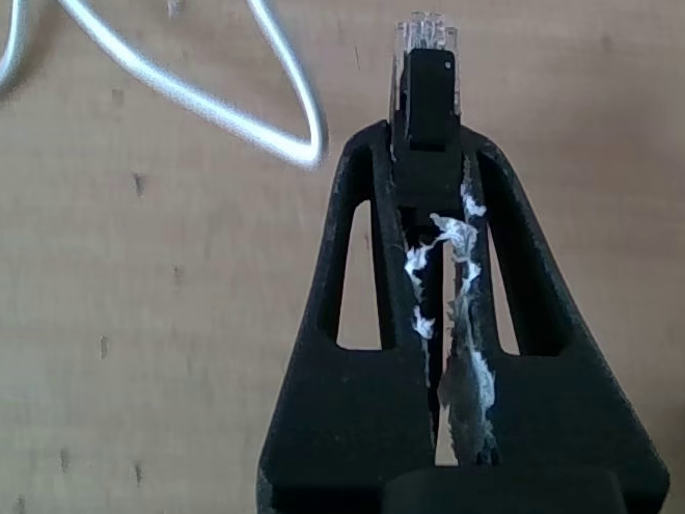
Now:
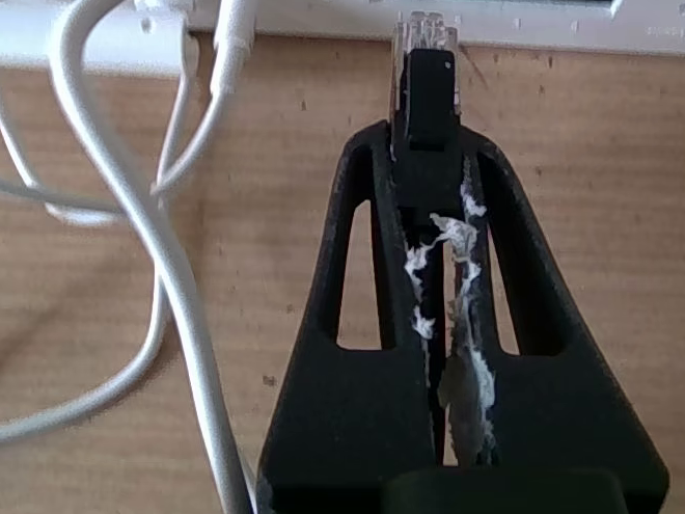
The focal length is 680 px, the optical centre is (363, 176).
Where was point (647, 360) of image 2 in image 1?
[466, 90]
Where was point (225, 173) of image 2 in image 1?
out of view
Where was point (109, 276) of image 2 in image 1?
out of view
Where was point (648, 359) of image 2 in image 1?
[467, 89]
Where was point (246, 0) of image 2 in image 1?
out of view
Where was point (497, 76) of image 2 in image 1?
out of view
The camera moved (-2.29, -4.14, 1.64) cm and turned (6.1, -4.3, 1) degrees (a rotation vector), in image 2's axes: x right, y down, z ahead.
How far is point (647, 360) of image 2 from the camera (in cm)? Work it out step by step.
Match in image 1: (466, 90)
Lens distortion: small
Without the rotation = (466, 90) rotated by (-6.1, 4.3, -1) degrees = (517, 160)
Parallax in y = 160 - 360 = -200 px
Pixels from centre = 160 - 176 = -16 px
Depth = (focal length × move down - pixels from centre × move ahead) / parallax = (680 × (-4.14) - (-16) × 1.64) / (-200) = (-2815.2 - (-26.24)) / (-200) = -2788.96 / (-200) = 13.9 cm
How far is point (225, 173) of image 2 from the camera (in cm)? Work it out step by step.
Match in image 1: out of view, so can't triangulate
Depth ≈ 15.3 cm
